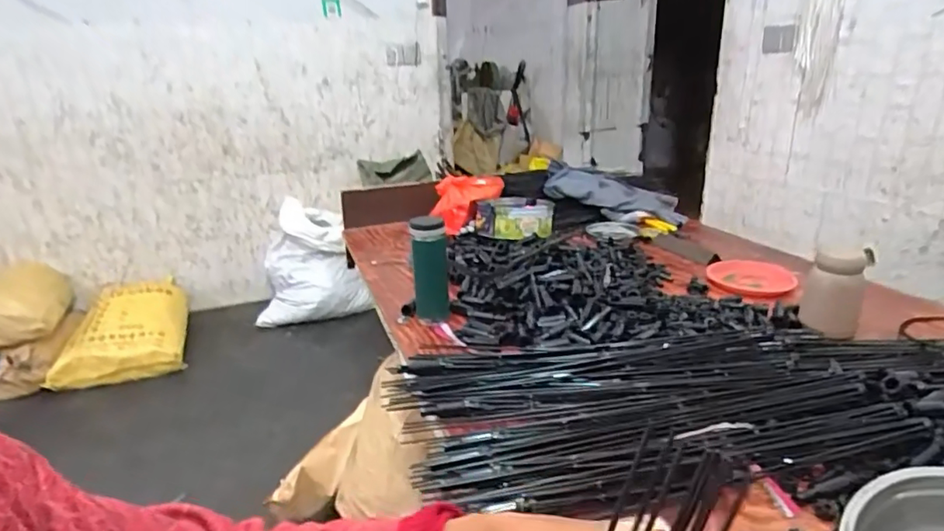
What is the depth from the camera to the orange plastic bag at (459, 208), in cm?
148.5
